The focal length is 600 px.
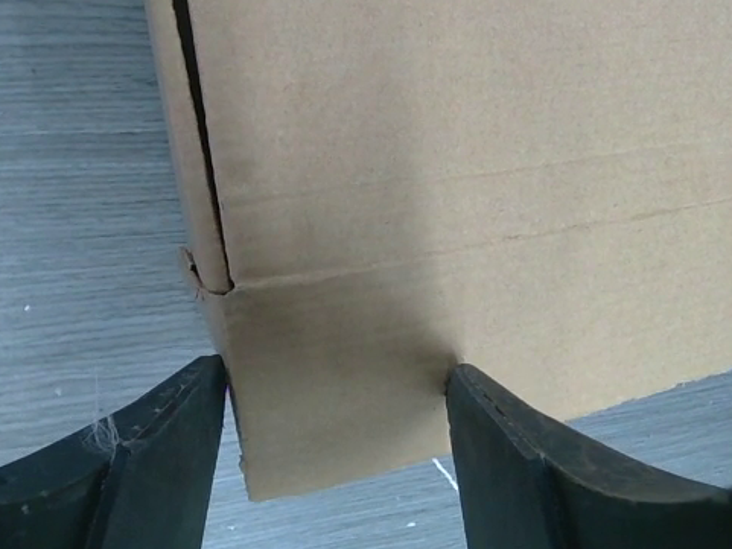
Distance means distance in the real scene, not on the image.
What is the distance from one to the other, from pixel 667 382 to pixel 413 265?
96 millimetres

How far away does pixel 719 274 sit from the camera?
17.7 centimetres

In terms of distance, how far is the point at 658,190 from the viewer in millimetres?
161

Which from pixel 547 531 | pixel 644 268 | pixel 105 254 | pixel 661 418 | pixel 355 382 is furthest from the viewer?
pixel 661 418

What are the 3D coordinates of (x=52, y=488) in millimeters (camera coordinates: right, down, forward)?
(-36, 25, 66)

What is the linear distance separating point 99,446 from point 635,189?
0.140 meters

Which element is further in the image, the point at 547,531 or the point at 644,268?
the point at 644,268

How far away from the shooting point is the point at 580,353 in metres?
0.166

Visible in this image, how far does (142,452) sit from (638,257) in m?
0.136

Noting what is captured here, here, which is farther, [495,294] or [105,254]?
[105,254]

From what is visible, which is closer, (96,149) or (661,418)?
(96,149)

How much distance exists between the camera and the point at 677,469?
0.967ft

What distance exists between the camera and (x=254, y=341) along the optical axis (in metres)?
0.133

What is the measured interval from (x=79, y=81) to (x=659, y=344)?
188mm

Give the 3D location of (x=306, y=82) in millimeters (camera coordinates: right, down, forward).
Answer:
(-12, -39, 123)

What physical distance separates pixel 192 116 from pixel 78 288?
9.8 cm

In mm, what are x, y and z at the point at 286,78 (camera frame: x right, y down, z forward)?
(-16, -40, 121)

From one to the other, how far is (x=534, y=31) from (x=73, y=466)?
12.9cm

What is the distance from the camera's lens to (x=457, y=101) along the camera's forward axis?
13.6 cm

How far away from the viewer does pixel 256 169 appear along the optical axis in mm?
124

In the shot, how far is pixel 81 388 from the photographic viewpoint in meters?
0.196

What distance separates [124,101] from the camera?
18.1 centimetres

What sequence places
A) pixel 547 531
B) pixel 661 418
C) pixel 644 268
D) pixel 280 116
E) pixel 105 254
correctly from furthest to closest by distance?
pixel 661 418, pixel 105 254, pixel 644 268, pixel 280 116, pixel 547 531
